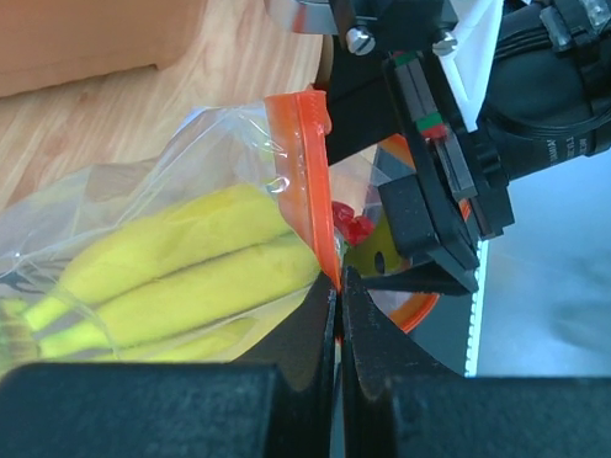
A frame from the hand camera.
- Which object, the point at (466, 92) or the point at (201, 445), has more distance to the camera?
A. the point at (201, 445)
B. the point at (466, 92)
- B
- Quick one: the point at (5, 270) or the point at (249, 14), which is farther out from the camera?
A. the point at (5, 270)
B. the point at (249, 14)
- B
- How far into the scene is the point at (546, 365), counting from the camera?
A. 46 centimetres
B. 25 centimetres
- A
